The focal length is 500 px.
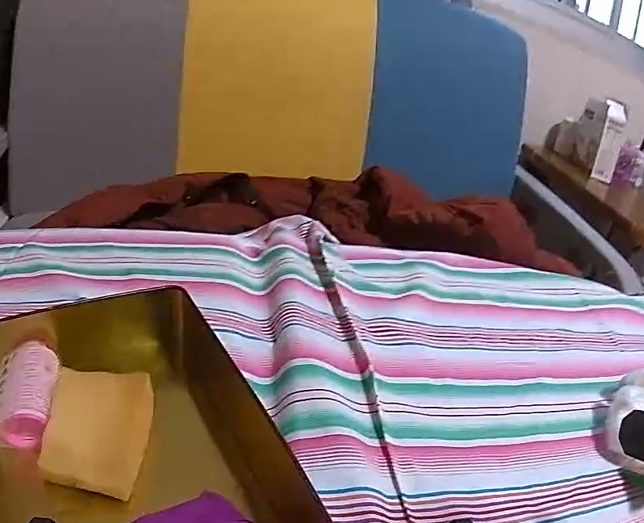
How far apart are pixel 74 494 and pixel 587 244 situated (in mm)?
932

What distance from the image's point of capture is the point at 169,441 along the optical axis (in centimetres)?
27.8

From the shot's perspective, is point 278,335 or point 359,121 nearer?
point 278,335

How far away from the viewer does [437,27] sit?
1015 mm

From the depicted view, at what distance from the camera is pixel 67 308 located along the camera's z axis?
0.982 feet

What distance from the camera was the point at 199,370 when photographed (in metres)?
0.315

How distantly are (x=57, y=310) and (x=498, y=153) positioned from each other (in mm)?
1042

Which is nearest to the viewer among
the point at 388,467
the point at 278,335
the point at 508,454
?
the point at 388,467

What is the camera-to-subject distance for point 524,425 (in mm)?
358

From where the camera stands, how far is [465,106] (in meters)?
1.061

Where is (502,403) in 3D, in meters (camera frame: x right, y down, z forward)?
(0.150, 0.108, 0.376)

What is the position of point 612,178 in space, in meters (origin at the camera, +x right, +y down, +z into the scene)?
(0.862, -0.292, 1.292)

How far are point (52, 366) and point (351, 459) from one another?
197mm

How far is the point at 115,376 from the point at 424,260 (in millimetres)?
383

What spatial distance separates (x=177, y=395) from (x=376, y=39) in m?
0.911

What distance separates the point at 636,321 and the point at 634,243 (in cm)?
50.8

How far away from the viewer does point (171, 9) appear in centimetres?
90.9

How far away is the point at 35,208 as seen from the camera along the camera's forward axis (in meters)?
0.967

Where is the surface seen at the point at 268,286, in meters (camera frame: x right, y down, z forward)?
(-0.049, 0.023, 0.455)

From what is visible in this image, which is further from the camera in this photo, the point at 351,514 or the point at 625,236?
the point at 625,236

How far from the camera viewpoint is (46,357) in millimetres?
279

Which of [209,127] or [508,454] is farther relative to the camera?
[209,127]

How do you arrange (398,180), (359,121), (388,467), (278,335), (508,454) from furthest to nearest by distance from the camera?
1. (359,121)
2. (398,180)
3. (278,335)
4. (508,454)
5. (388,467)
